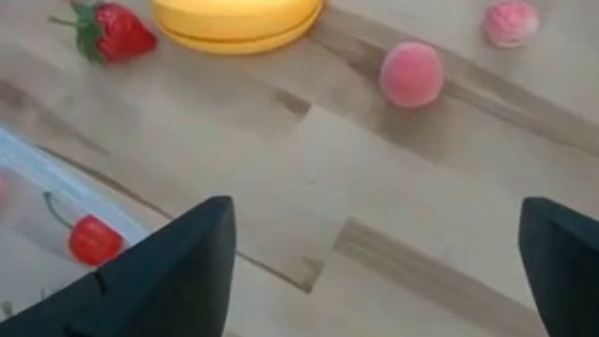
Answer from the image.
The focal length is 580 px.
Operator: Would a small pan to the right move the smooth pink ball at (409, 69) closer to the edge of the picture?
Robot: no
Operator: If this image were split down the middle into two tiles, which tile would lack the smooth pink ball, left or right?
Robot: left
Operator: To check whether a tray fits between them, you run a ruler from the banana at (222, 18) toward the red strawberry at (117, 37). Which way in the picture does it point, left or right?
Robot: left
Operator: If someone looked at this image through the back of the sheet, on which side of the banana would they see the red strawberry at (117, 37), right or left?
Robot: right
